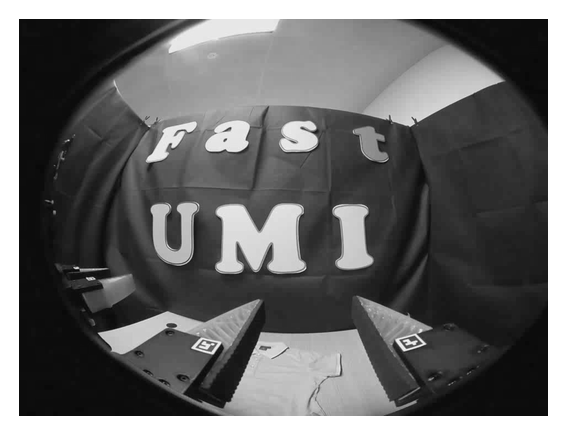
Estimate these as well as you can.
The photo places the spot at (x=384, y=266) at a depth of 64.3 centimetres.
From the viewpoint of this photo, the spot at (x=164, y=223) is 64.3 centimetres away.
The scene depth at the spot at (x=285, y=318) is 61.0 centimetres.
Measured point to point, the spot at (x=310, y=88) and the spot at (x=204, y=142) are 113.8 centimetres apart.
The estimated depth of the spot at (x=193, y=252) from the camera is 65.6 centimetres.
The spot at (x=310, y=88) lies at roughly 116.9 centimetres from the camera.
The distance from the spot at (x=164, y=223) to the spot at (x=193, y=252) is 20.1 centimetres.
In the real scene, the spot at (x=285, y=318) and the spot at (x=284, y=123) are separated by 107.6 centimetres, point to point.
